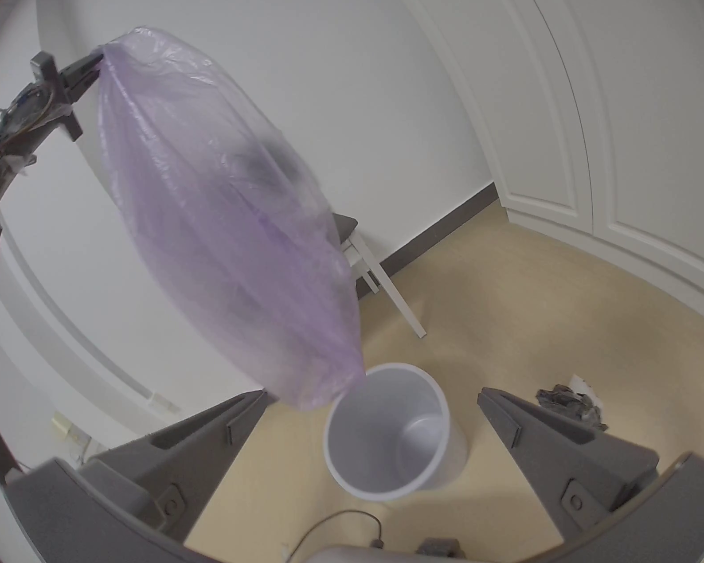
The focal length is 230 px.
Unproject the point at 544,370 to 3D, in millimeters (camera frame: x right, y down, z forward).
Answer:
(436, 207, 399)

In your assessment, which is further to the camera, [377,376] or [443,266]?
[443,266]

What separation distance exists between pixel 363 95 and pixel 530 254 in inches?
32.60

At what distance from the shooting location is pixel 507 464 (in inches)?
12.54

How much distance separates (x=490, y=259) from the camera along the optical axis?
74.8 cm

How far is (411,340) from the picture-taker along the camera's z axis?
2.359 feet

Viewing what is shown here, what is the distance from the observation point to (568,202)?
0.46m

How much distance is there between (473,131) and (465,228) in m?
0.45

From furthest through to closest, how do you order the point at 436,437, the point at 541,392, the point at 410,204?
1. the point at 410,204
2. the point at 436,437
3. the point at 541,392

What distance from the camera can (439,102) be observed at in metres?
0.75

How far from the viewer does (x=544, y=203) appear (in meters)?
0.56

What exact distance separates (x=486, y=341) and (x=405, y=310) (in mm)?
243

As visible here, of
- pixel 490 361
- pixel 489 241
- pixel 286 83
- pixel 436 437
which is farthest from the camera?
pixel 489 241

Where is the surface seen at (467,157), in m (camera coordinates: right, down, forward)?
(0.509, -0.558, 0.871)

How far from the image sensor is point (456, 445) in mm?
310

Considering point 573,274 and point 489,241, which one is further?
point 489,241

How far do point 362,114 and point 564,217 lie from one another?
0.77 m

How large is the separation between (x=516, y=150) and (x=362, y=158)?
1.769 feet

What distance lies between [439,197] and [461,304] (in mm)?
508

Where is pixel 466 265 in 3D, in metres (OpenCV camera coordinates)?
(0.433, -0.060, 0.804)

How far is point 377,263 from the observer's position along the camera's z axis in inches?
22.16

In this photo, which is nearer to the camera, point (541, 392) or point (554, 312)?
point (541, 392)

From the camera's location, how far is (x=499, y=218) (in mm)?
876
